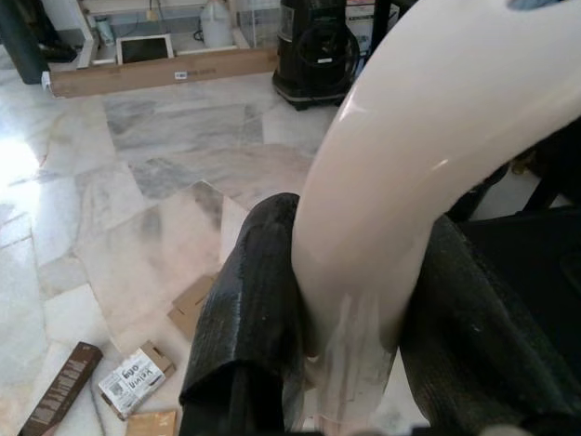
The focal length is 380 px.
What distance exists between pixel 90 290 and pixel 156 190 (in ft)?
1.184

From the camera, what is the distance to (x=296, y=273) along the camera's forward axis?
6.4 centimetres

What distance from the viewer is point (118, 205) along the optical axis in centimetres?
109.2

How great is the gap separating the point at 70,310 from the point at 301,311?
96.3 centimetres

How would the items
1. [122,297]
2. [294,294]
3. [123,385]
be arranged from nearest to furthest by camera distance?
[294,294]
[123,385]
[122,297]

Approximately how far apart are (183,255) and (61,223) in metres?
0.381

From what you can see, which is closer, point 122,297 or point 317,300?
point 317,300

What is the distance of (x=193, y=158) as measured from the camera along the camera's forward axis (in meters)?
1.245

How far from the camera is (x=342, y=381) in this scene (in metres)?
0.079

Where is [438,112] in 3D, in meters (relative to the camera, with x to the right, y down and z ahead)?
(0.027, -0.019, 0.068)

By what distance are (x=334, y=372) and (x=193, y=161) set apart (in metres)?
1.223

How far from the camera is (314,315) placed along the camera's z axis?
0.065 meters

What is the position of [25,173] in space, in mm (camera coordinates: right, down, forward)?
(-849, -143, 1195)

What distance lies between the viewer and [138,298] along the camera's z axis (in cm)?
88.1

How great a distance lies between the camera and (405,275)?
0.203 feet

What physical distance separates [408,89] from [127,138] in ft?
4.644

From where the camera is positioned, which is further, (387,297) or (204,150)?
(204,150)

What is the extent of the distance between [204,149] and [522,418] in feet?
4.221

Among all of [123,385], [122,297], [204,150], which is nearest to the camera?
[123,385]

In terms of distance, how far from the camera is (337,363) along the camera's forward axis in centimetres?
7.3

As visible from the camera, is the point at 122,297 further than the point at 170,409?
Yes

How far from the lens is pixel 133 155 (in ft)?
4.127

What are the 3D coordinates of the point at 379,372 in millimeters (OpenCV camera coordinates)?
(20, 34, 83)
